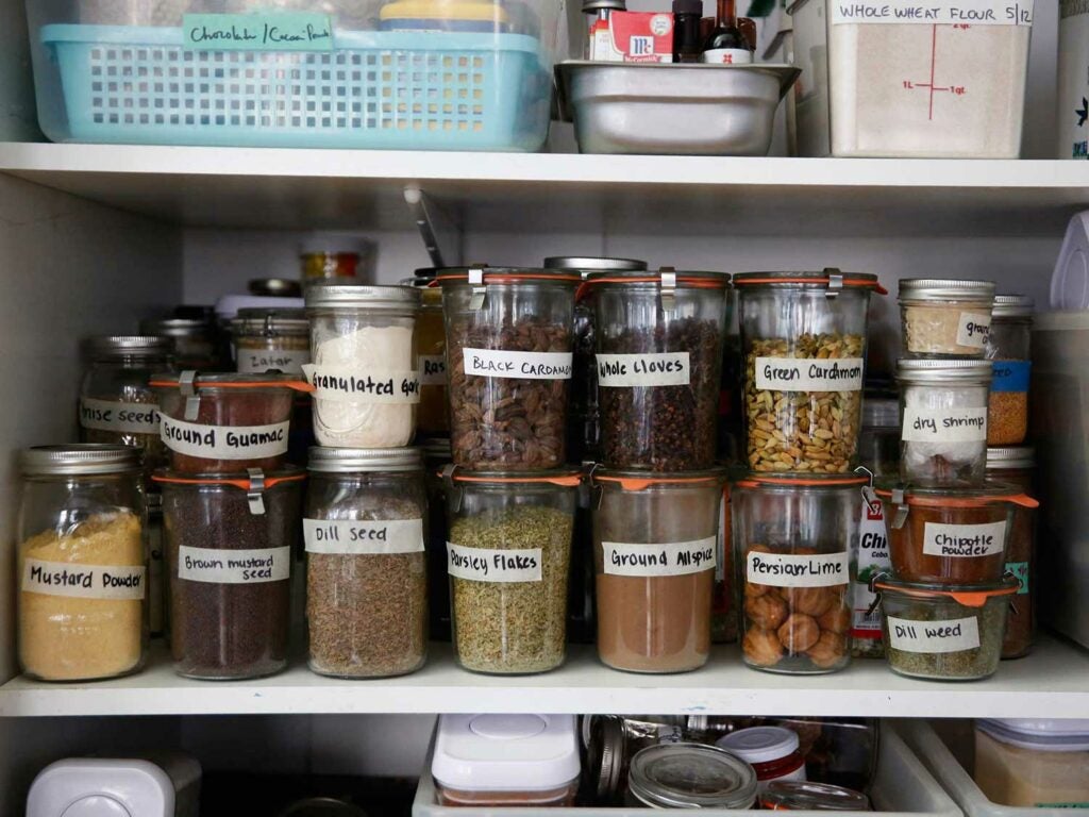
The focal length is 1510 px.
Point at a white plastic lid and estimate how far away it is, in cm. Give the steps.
Position in the image: (505, 752)
Opposite edges: (435, 754), (577, 751)
Size in the image = √((577 − 435)² + (754 − 751)²) = 142 px
True size ≈ 10.4 cm
Depth = focal length × true size ÷ size in the image = 1510 × 10.4 ÷ 142 = 110.6 cm
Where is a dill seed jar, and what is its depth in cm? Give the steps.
Position in the image: (366, 561)
Opposite edges: (366, 450), (366, 677)
Size in the image = 677 − 450 = 227 px
True size ≈ 16.6 cm
Depth = focal length × true size ÷ size in the image = 1510 × 16.6 ÷ 227 = 110.4 cm
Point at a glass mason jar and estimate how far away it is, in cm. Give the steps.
Position in the image: (83, 562)
Opposite edges: (81, 680), (83, 445)
Size in the image = √((83 − 81)² + (680 − 445)²) = 235 px
True size ≈ 17.1 cm
Depth = focal length × true size ÷ size in the image = 1510 × 17.1 ÷ 235 = 109.9 cm
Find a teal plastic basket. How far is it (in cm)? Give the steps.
Position in the image: (303, 90)
Opposite edges: (63, 86), (547, 95)
Size in the image = √((547 − 63)² + (95 − 86)²) = 484 px
True size ≈ 35.2 cm
Depth = focal length × true size ÷ size in the image = 1510 × 35.2 ÷ 484 = 109.8 cm
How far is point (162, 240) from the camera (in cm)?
137.1
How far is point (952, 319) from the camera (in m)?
1.141
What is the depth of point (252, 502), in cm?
109.6
